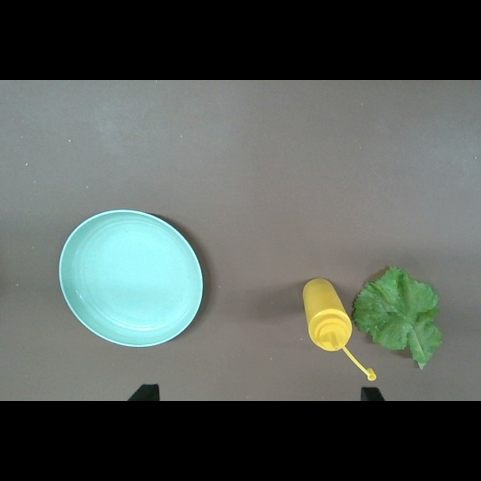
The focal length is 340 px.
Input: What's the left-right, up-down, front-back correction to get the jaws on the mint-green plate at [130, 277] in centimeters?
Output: 20.9 cm left, then 1.0 cm up, then 33.3 cm forward
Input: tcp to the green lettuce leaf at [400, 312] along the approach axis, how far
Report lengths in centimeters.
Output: ~33.8 cm
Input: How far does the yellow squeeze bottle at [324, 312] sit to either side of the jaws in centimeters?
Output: 5.5 cm right
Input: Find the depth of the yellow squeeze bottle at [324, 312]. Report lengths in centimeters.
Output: ~37.2 cm
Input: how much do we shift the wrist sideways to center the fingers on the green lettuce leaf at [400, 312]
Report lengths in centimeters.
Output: 18.4 cm right
